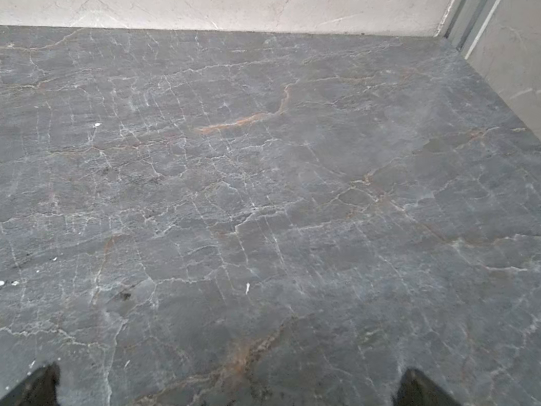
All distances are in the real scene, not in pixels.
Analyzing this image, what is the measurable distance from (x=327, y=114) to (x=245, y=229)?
14.0cm

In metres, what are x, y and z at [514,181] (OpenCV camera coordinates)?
(0.184, -0.016, 0.282)

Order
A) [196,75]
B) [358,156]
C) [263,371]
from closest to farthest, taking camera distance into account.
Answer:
[263,371]
[358,156]
[196,75]

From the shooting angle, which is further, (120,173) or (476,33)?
(476,33)

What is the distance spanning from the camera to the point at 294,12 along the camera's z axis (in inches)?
15.80

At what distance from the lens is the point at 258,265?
20.8 centimetres

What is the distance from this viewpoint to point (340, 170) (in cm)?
26.5

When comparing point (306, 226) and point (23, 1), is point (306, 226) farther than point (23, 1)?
No

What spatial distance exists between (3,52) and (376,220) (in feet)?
1.23

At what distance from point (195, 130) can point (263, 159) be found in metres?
0.06

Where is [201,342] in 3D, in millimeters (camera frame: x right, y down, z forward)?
(-36, 66, 177)

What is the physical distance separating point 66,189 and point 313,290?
6.80 inches

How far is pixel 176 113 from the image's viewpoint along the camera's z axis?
28.3 cm

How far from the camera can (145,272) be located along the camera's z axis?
19.5 centimetres

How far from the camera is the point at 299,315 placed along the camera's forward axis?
0.19m

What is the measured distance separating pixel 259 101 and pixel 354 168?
4.06 inches

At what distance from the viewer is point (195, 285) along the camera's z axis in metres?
0.20

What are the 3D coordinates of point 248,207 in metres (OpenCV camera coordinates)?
(-0.016, 0.002, 0.233)

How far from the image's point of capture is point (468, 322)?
205mm

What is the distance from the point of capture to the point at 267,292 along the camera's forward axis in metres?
0.20

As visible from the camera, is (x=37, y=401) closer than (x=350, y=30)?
Yes

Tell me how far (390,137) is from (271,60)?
0.14 meters

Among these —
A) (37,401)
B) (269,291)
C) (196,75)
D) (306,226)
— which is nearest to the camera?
(37,401)
